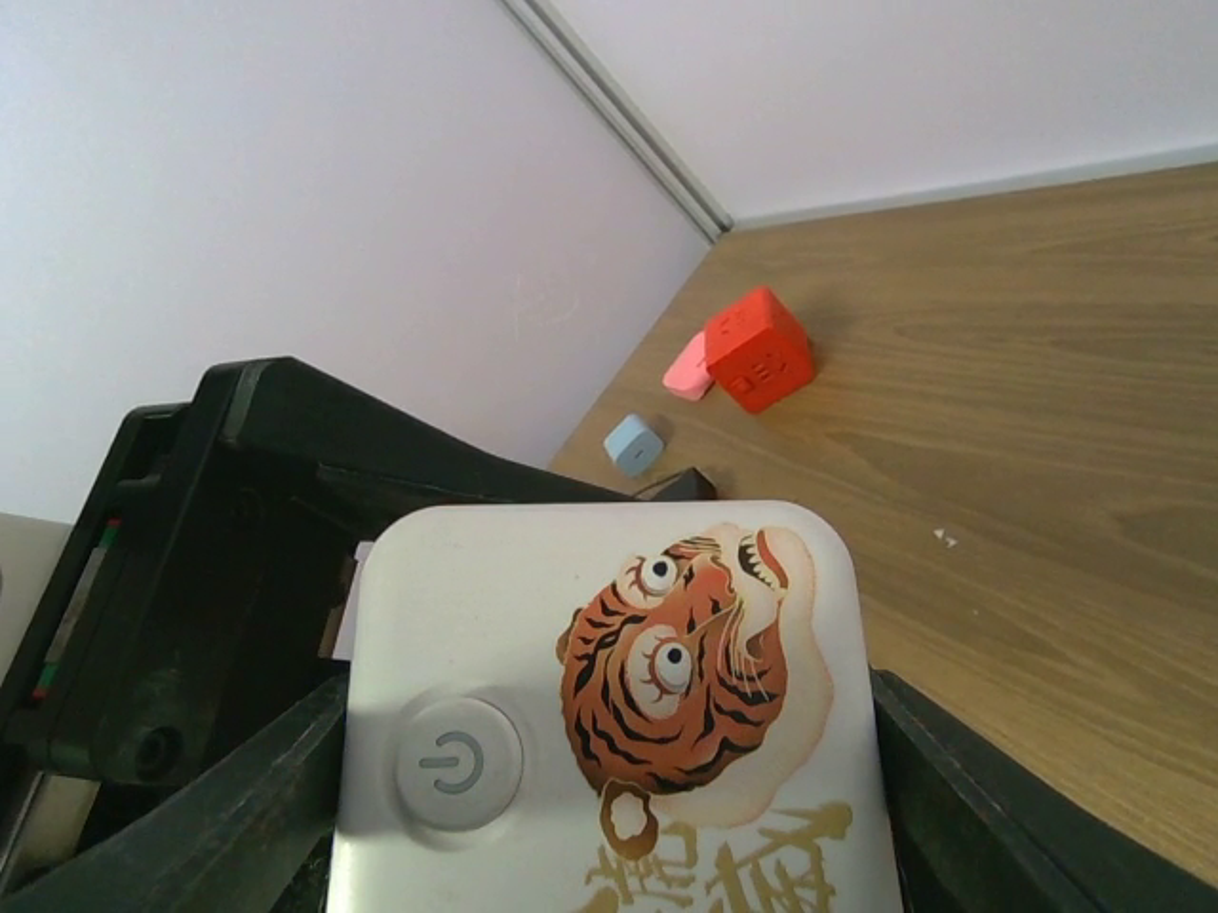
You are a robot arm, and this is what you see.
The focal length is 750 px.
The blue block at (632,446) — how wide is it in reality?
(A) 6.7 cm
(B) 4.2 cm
B

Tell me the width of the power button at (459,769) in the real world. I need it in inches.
0.5 in.

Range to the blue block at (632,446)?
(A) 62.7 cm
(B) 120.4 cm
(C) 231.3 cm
A

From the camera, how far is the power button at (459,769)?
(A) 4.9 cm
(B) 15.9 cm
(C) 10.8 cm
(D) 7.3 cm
D

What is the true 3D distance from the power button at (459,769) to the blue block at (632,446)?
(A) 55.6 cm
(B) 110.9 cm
A

